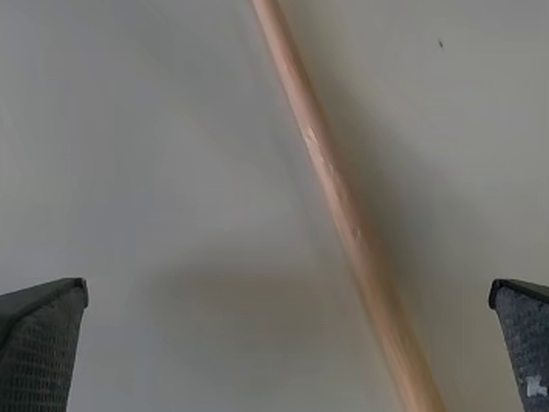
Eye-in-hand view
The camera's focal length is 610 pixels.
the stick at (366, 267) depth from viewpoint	0.129 m
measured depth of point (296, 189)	0.130 m
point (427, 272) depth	0.132 m
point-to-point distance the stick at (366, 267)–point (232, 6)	0.063 m
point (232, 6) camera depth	0.134 m
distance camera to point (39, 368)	0.077 m
